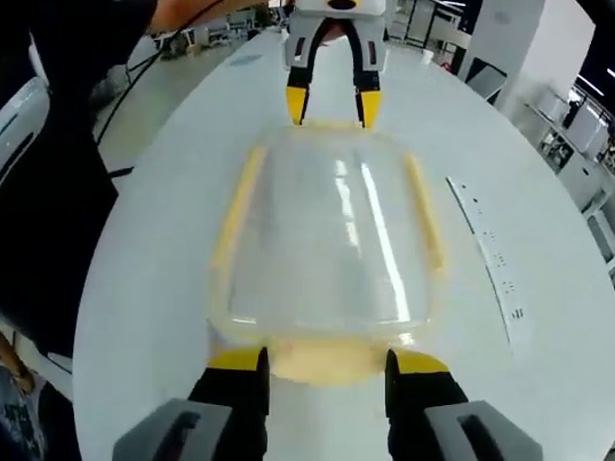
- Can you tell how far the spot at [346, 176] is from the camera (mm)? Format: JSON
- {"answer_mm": 254}
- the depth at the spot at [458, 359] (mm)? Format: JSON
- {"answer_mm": 195}
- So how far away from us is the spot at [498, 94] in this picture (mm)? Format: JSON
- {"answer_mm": 1698}
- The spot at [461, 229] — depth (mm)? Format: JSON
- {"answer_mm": 302}
